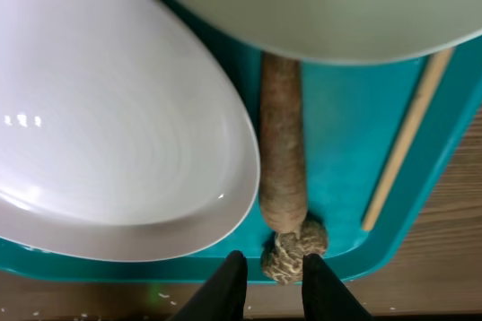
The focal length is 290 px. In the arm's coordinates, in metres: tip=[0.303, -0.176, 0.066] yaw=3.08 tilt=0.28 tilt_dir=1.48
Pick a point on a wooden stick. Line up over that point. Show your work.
Wooden stick: pixel (439, 59)
Spot straight below the gripper: (275, 162)
Offset right in the picture ~ 0.067 m
Offset up in the picture ~ 0.041 m
Picture right, in the arm's axes = (cos(yaw), sin(yaw)) = (cos(3.08), sin(3.08)) = (-0.998, 0.062)
Picture up, in the arm's axes = (-sin(yaw), cos(yaw)) = (-0.062, -0.998)
Move = offset right * picture right + offset up * picture up = 0.067 * (-0.998, 0.062) + 0.041 * (-0.062, -0.998) = (-0.069, -0.037) m
New position = tip + move = (0.303, -0.176) + (-0.069, -0.037) = (0.234, -0.213) m
Distance to move = sqrt((-0.069)**2 + (-0.037)**2) = 0.078 m
Already lined up (within 0.02 m)? 0.078 >= 0.02, so no
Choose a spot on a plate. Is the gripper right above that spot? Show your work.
Plate: pixel (124, 151)
Spot straight below the gripper: (275, 162)
Offset right in the picture ~ -0.079 m
Offset up in the picture ~ -0.011 m (as if seen from straight overhead; perspective puts the point's pixel above the landing spot)
Picture right, in the arm's axes = (cos(yaw), sin(yaw)) = (cos(3.08), sin(3.08)) = (-0.998, 0.062)
Picture up, in the arm's axes = (-sin(yaw), cos(yaw)) = (-0.062, -0.998)
Move = offset right * picture right + offset up * picture up = -0.079 * (-0.998, 0.062) + (-0.011) * (-0.062, -0.998) = (0.080, 0.006) m
New position = tip + move = (0.303, -0.176) + (0.080, 0.006) = (0.383, -0.170) m
Distance to move = sqrt(0.080**2 + 0.006**2) = 0.080 m
Lined up (within 0.02 m)? 0.080 >= 0.02, so no
